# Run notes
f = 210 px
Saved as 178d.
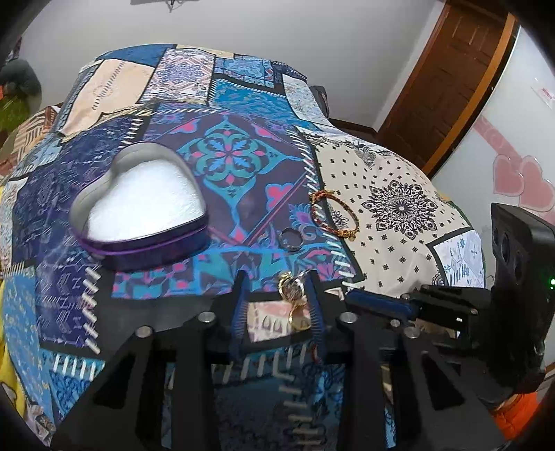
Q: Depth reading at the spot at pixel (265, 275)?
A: 148 mm
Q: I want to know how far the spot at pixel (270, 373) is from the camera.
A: 100 mm
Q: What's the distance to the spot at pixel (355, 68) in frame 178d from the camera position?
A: 1303 mm
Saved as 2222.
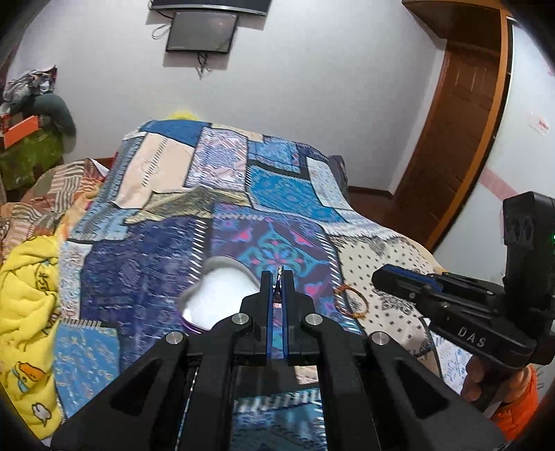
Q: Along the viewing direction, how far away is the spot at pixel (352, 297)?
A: 296 mm
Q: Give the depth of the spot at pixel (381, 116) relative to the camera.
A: 1527 mm
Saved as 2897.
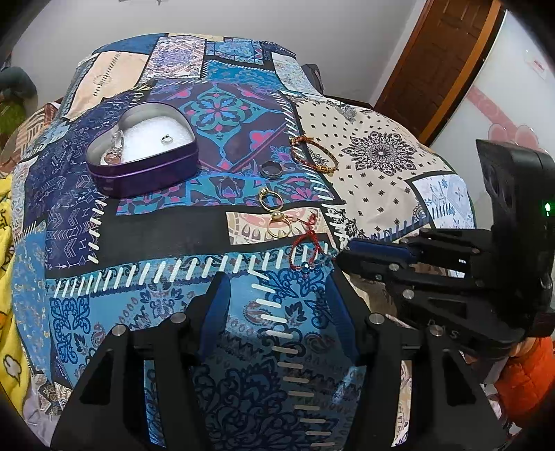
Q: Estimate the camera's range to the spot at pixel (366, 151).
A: 262 mm
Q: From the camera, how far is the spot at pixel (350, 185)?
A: 223 mm
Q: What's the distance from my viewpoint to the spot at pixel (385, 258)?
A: 131 mm
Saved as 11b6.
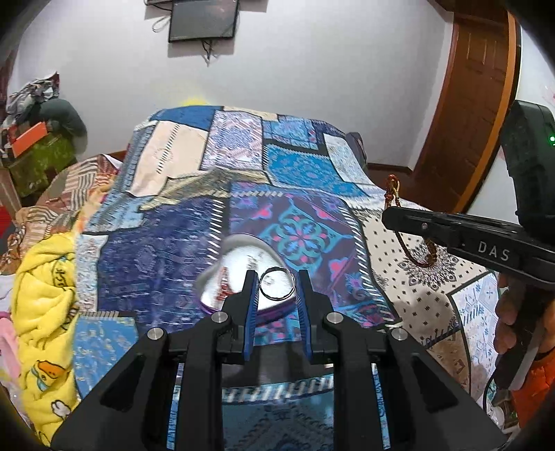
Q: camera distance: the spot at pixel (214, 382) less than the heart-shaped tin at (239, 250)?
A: yes
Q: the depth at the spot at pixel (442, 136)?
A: 1408 mm
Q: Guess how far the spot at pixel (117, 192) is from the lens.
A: 385 mm
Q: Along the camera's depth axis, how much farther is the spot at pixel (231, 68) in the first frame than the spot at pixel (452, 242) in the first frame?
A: 309 mm
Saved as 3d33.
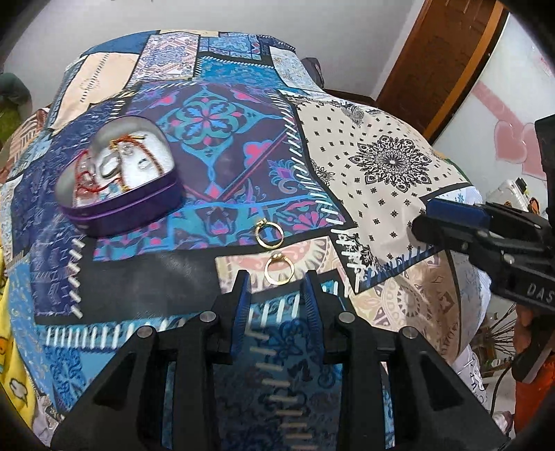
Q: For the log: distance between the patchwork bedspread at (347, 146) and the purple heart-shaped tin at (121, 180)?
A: 243 mm
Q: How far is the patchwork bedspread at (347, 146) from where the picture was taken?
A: 246 mm
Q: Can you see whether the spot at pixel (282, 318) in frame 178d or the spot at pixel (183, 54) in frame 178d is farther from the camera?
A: the spot at pixel (183, 54) in frame 178d
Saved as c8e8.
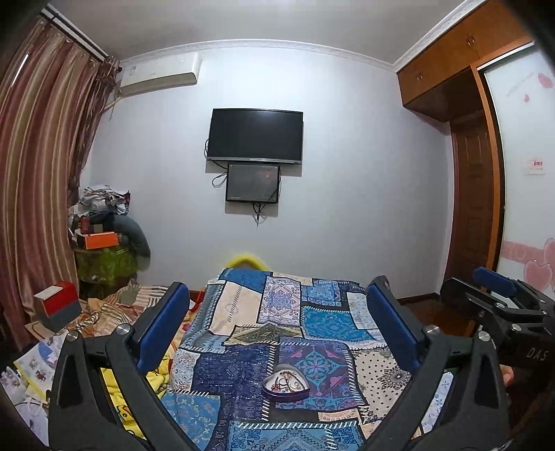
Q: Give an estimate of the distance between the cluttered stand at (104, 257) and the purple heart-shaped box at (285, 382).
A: 1472 mm
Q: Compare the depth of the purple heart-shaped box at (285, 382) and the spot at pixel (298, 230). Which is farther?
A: the spot at pixel (298, 230)
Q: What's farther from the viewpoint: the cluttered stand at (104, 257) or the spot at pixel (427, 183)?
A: the spot at pixel (427, 183)
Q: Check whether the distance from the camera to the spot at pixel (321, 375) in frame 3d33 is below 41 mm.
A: no
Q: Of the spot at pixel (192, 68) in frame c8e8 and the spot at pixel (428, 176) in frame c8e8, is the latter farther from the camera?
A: yes
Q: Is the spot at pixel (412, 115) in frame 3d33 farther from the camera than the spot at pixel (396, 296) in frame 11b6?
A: yes
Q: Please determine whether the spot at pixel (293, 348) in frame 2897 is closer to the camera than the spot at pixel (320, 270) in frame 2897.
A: yes
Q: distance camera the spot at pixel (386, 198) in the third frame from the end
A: 157 mm
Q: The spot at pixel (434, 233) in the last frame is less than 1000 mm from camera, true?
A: no
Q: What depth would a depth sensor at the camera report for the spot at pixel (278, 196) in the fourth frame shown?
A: 332 mm
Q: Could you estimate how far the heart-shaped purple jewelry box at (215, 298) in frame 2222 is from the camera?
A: 209 mm
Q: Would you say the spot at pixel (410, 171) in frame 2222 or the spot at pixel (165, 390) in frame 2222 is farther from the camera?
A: the spot at pixel (410, 171) in frame 2222
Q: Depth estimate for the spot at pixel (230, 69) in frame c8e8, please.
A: 1501 mm
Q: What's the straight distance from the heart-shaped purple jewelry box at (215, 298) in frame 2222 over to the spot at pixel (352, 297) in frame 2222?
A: 201 mm
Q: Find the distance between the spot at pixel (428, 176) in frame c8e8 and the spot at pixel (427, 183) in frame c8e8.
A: 74 mm
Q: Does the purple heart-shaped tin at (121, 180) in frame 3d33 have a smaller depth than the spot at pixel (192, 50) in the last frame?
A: yes
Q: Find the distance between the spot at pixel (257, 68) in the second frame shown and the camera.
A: 1089 mm
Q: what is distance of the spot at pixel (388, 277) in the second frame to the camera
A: 145 mm
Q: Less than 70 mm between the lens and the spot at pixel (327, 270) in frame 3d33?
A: no
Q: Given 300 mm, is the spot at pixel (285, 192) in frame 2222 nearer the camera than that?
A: no
